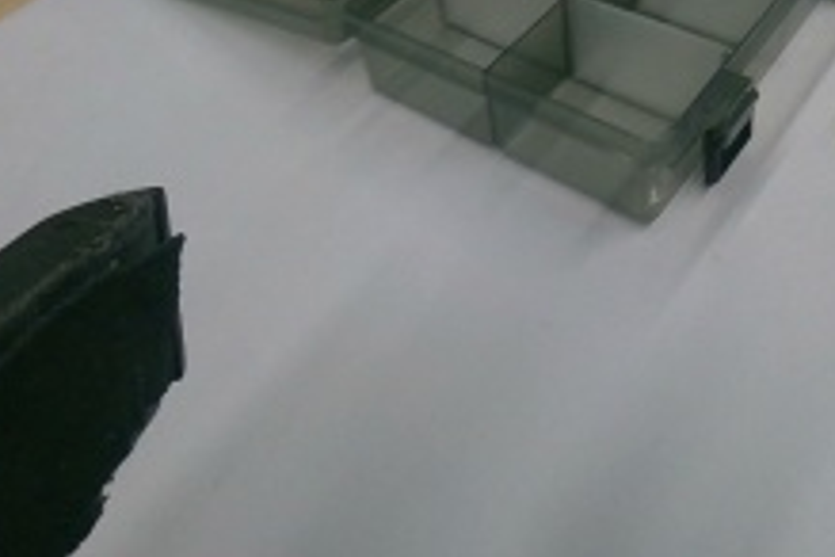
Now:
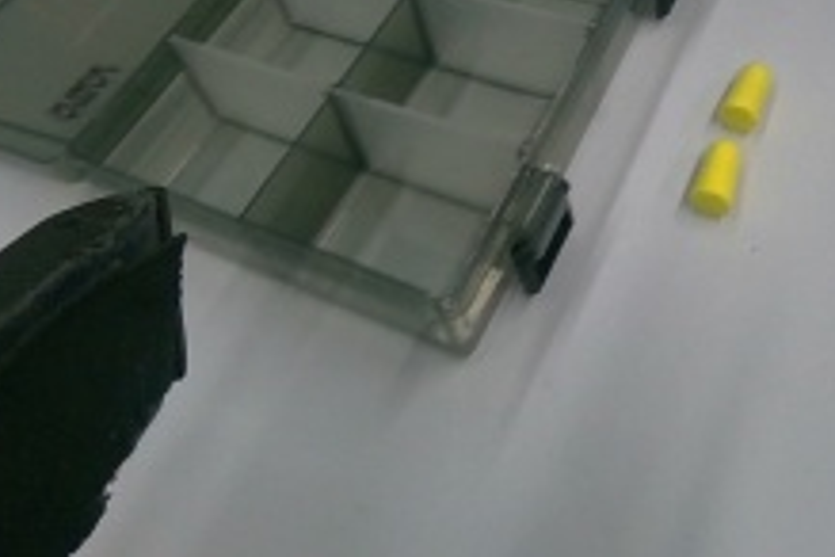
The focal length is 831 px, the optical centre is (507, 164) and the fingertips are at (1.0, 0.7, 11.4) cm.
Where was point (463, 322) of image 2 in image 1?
[656, 188]
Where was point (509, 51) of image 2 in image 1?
[705, 0]
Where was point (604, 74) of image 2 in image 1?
[790, 27]
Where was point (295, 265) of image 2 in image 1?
[519, 121]
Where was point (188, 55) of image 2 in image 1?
out of view
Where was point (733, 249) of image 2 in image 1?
out of view
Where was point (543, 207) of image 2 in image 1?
[733, 108]
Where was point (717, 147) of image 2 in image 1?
out of view
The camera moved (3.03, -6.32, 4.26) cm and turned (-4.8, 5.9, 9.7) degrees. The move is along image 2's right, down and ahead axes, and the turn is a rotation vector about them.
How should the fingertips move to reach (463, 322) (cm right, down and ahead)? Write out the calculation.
Same point in image 1: (656, 188)
Lens distortion: small
Without the rotation = (656, 188) rotated by (4.8, -5.9, -9.7) degrees = (566, 101)
Shift in y = 101 - 322 = -221 px
Pixels from centre = 101 - 164 = -63 px
Depth = (focal length × move down - pixels from centre × move ahead) / shift = (831 × (-6.32) - (-63) × 4.26) / (-221) = (-5251.92 - (-268.38)) / (-221) = -4983.54 / (-221) = 22.5 cm
Right of the camera = (x - centre x) × depth / focal length = (463 - 507) × 22.5 / 831 = -1.2 cm
Down from the camera = (y - centre y) × depth / focal length = (322 - 164) × 22.5 / 831 = 4.3 cm
Offset = (right, down, depth) - fingertips = (-1.2, 4.3, 22.5) - (1.0, 0.7, 11.4) = (-2.2, 3.6, 11.1) cm
If I closed now, would that point be between the fingertips? no
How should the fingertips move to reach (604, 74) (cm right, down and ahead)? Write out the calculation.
Same point in image 1: (790, 27)
Lens distortion: small
Without the rotation = (790, 27) rotated by (4.8, -5.9, -9.7) degrees = (670, -79)
Shift in y = -79 - 74 = -153 px
Pixels from centre = -79 - 164 = -243 px
Depth = (focal length × move down - pixels from centre × move ahead) / shift = (831 × (-6.32) - (-243) × 4.26) / (-153) = (-5251.92 - (-1035.18)) / (-153) = -4216.74 / (-153) = 27.6 cm
Right of the camera = (x - centre x) × depth / focal length = (604 - 507) × 27.6 / 831 = 3.2 cm
Down from the camera = (y - centre y) × depth / focal length = (74 - 164) × 27.6 / 831 = -3.0 cm
Offset = (right, down, depth) - fingertips = (3.2, -3.0, 27.6) - (1.0, 0.7, 11.4) = (2.2, -3.7, 16.2) cm
If I closed now, would that point be between the fingertips? no
